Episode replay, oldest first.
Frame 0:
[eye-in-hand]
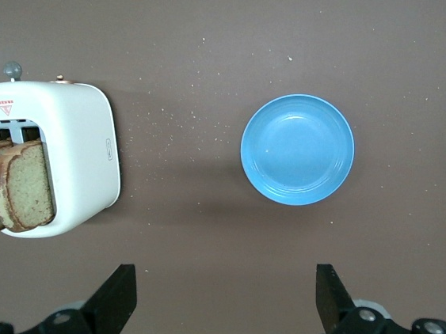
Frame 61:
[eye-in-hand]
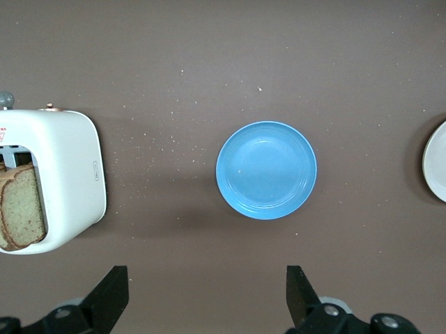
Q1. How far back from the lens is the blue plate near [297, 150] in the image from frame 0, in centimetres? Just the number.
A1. 55.6

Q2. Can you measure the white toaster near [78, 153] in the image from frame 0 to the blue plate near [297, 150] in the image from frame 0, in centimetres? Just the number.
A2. 35.4

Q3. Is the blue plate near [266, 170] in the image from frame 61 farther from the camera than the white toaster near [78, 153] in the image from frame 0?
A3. Yes.

